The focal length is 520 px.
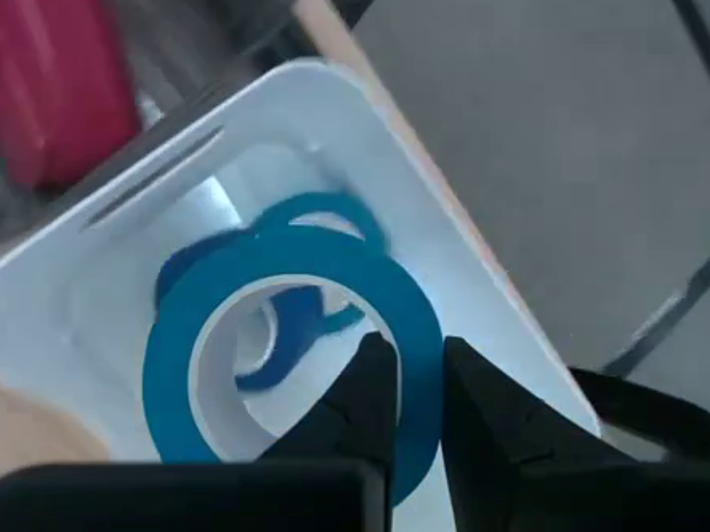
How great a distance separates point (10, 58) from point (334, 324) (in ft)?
0.461

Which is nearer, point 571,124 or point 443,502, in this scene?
point 443,502

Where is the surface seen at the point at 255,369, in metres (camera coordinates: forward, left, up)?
(0.194, 0.037, -0.038)

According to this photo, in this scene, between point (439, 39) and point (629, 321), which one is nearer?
point (439, 39)

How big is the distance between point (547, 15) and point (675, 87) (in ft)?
1.361

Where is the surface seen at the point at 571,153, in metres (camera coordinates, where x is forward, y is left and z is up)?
(1.220, -0.512, 0.267)

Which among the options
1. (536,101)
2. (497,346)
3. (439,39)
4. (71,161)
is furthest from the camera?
(536,101)

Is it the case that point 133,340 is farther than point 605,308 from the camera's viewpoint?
No

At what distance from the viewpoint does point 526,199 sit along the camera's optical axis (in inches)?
46.49

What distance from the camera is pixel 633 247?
128.3 cm

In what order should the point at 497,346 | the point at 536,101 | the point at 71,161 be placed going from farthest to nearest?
the point at 536,101 → the point at 497,346 → the point at 71,161

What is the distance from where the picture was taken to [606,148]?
49.20 inches

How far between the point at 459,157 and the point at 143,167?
1.037m

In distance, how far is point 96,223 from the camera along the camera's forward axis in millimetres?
170

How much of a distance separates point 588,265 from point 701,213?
396 mm

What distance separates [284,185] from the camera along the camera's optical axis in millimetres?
237

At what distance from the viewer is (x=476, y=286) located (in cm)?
20.2

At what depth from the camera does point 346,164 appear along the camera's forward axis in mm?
218

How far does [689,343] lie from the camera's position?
4.443 ft

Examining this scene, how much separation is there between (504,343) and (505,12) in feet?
3.773

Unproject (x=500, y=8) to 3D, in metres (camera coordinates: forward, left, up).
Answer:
(1.153, -0.325, 0.572)

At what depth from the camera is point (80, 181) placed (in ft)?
0.563

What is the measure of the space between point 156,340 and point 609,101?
138.6 centimetres
